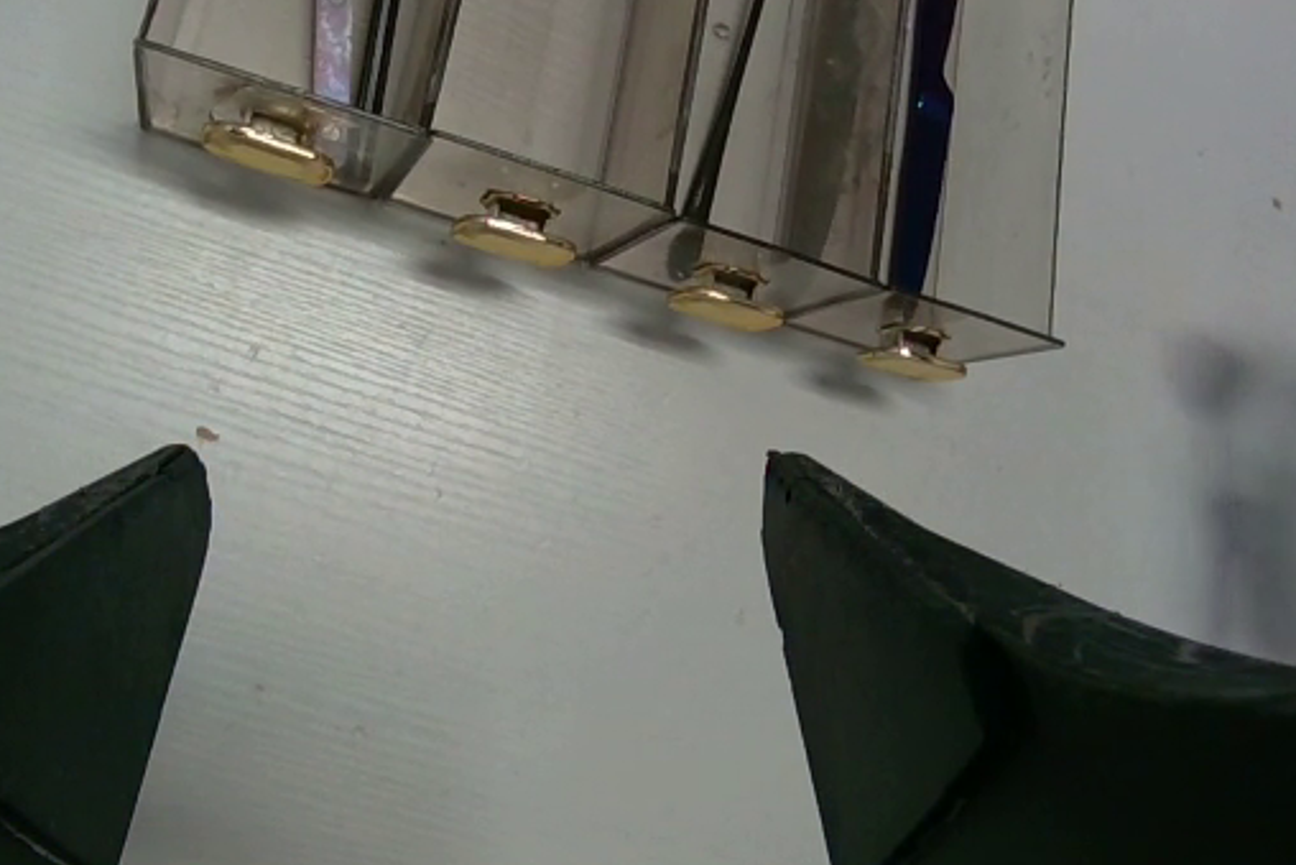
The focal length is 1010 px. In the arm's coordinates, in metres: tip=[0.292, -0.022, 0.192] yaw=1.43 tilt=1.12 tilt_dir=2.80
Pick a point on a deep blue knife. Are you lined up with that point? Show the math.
Deep blue knife: pixel (924, 167)
Spot straight below the gripper: (285, 516)
Gap right in the picture ≈ 0.258 m
Gap up in the picture ≈ 0.150 m
Picture right, in the arm's axes = (cos(yaw), sin(yaw)) = (cos(1.43), sin(1.43)) = (0.140, 0.990)
Picture up, in the arm's axes = (-sin(yaw), cos(yaw)) = (-0.990, 0.140)
Move = gap right * picture right + gap up * picture up = 0.258 * (0.140, 0.990) + 0.150 * (-0.990, 0.140) = (-0.112, 0.276) m
Goal = tip + move = (0.292, -0.022) + (-0.112, 0.276) = (0.180, 0.254) m
Length of the move = sqrt((-0.112)^2 + 0.276^2) = 0.298 m
Lined up (within 0.02 m)? 0.298 >= 0.02, so no
